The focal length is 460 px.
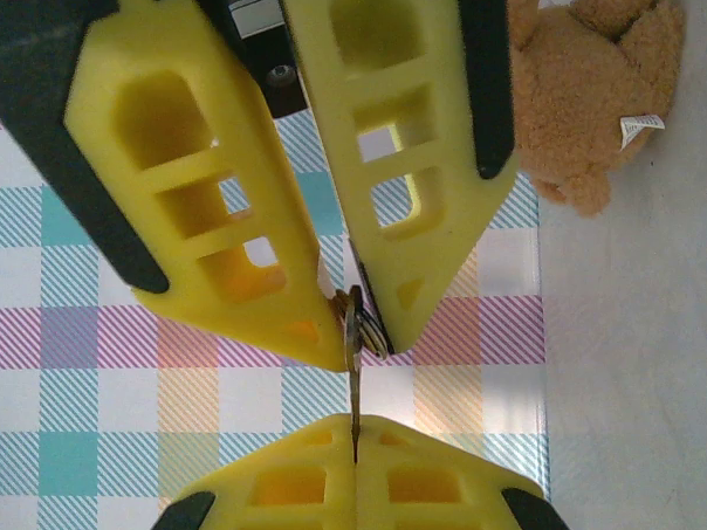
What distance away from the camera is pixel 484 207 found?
6.7 cm

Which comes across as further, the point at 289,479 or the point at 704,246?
the point at 704,246

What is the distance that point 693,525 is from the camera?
290mm

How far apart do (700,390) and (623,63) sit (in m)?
0.210

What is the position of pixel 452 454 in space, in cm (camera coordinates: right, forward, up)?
(1.6, 7.3, -3.0)

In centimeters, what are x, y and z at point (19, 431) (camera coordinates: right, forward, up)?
(-47.8, 64.9, -23.8)

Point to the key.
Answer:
[354, 389]

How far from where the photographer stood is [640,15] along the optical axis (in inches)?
11.71

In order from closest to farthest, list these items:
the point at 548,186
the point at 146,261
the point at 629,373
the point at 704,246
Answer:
the point at 146,261
the point at 704,246
the point at 629,373
the point at 548,186

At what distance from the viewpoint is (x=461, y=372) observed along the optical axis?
0.593 metres

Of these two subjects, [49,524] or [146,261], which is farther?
[49,524]

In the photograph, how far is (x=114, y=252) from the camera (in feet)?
0.197

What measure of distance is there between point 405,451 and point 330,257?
0.550 metres

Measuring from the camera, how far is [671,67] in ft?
0.949

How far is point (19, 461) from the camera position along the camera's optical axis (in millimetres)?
646

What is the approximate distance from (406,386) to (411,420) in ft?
0.145

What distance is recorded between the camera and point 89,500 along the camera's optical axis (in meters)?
0.631

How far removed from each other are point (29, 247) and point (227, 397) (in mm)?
369
